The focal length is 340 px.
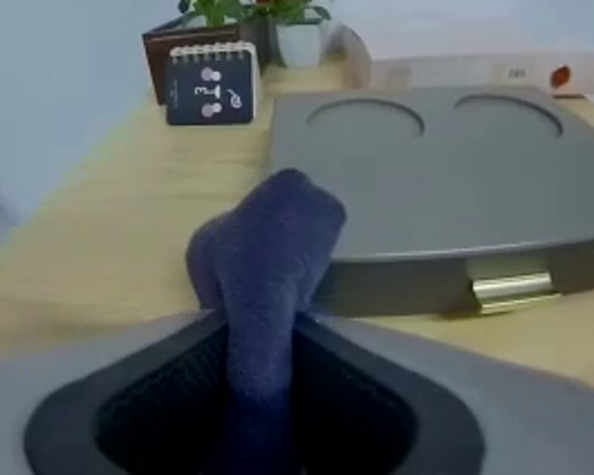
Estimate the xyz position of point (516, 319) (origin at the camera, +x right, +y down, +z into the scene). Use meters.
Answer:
(0.112, 0.046, 0.165)

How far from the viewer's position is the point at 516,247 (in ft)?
0.450

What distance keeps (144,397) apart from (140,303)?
123 millimetres

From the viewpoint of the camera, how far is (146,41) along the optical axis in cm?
32.8

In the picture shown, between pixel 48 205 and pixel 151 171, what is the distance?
0.312 ft

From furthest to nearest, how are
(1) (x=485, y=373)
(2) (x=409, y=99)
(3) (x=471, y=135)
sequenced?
(2) (x=409, y=99)
(3) (x=471, y=135)
(1) (x=485, y=373)

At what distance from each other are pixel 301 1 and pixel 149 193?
0.339 m

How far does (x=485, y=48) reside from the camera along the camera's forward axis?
0.310 meters

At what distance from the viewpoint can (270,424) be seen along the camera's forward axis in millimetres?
102

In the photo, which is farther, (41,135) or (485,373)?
(41,135)

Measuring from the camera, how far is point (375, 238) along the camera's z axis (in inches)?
5.71

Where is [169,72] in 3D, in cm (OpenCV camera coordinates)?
(-14.0, -17.7, 32.2)

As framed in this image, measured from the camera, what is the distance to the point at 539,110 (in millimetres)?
225

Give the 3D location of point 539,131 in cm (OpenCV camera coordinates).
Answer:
(17.1, -6.5, 20.4)

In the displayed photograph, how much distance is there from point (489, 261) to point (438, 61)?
259mm

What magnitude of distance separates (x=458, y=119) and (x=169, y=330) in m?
0.224

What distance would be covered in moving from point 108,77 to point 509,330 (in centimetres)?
69.6

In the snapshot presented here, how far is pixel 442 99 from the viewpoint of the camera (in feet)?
0.793

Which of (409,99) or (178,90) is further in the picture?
(178,90)

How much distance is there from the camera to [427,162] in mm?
185

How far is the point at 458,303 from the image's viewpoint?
0.164 meters

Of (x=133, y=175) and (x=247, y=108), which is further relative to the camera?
(x=247, y=108)

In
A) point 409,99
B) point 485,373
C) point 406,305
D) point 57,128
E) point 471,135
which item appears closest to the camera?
point 485,373
